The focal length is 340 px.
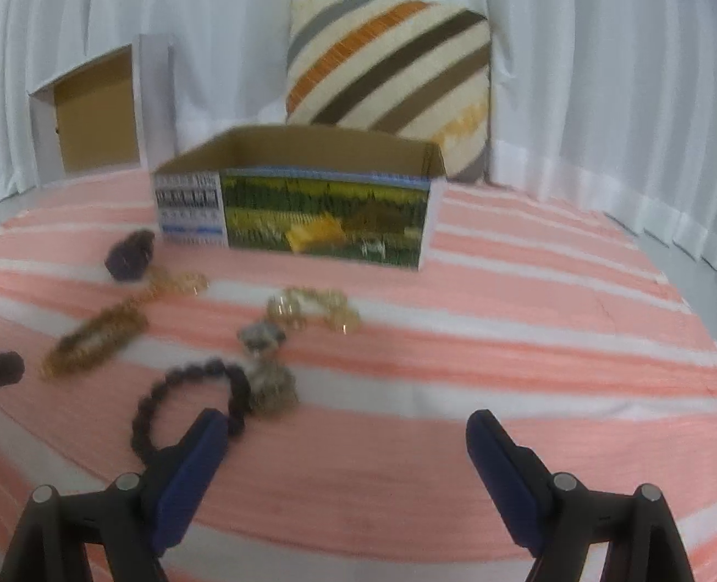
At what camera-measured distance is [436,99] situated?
51.1cm

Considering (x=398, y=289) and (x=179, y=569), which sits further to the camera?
(x=398, y=289)

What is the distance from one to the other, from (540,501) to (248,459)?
0.133m

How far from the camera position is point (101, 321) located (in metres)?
0.206

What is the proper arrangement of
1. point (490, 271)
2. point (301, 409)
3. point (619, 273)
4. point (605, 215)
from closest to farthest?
point (301, 409), point (490, 271), point (619, 273), point (605, 215)

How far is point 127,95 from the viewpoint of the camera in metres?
0.549

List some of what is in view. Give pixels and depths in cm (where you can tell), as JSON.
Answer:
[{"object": "striped cushion", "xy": [389, 79], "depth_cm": 50.1}, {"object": "dark bead bracelet", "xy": [187, 403]}, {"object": "open cardboard box", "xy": [297, 212], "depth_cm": 28.3}, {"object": "dark watch", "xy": [130, 258], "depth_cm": 25.2}]

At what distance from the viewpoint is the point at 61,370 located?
16.4cm

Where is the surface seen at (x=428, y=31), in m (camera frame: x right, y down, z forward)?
(0.132, -0.476, 0.471)

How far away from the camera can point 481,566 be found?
0.339 feet

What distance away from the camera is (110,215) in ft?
1.300

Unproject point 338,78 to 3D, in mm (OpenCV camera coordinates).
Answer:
(-30, -375, 507)

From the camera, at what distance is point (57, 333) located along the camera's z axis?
194 millimetres

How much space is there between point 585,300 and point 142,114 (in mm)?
784

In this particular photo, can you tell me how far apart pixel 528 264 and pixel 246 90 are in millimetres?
584

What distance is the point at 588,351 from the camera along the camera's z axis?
230 mm

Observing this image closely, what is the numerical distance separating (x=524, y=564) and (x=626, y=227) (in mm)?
772
